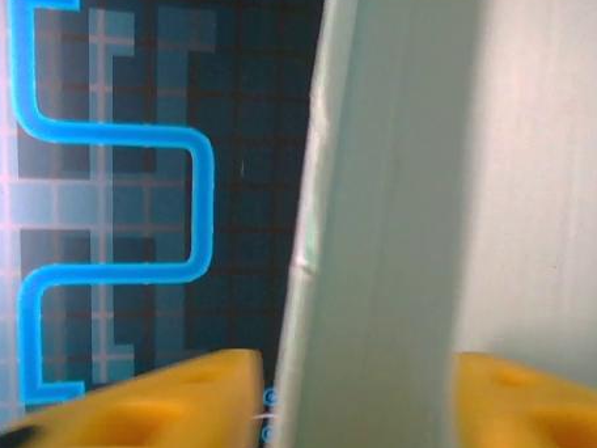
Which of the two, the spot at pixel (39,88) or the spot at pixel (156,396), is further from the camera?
the spot at pixel (39,88)
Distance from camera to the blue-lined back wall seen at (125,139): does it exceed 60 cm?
no
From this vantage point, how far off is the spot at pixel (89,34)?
41 cm
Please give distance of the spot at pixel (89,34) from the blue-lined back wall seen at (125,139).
9 cm
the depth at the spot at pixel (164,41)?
41 cm
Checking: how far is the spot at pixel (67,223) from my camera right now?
43 cm
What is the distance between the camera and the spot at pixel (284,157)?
44 cm
